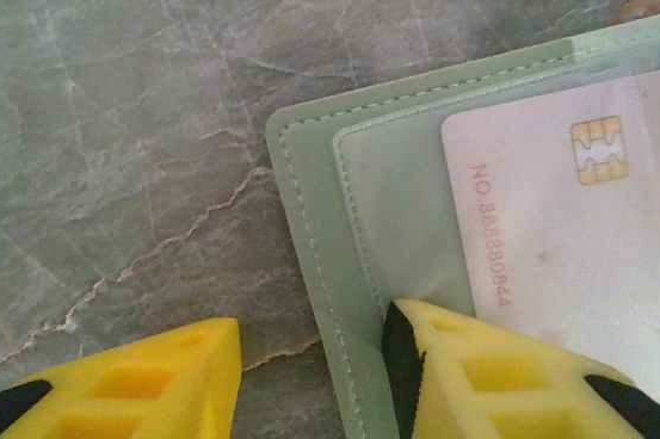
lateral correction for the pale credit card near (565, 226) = right
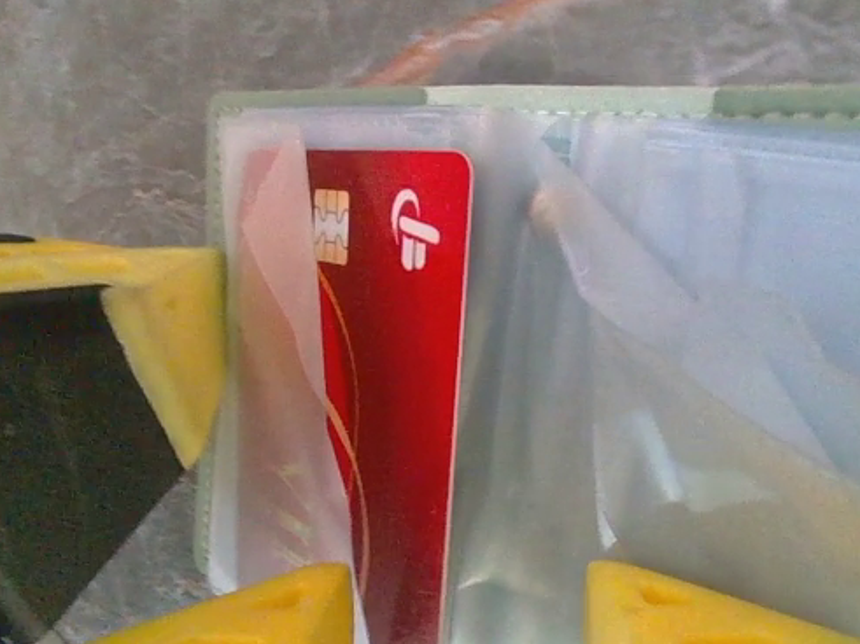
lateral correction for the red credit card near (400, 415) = left
